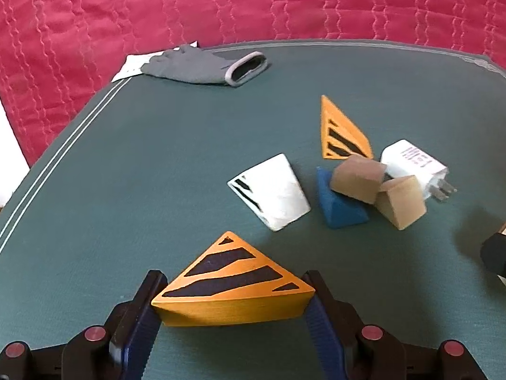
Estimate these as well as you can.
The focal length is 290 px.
**To touch the blue block at [343, 211], would the camera have to travel farther than the grey glove is from it?**
No

**Which way would a fan aimed from the grey glove at the white block at [269, 188] push the air, right or left as seen by the camera?**
Right

**Suppose scene points in front of the lens get negative z values. Which object's z is the minimum of the two, the white block at [269, 188] or the grey glove?**
The grey glove

**Which way should the camera pan to bring the blue block at [343, 211] to the centre of the view, right or left?**
Right

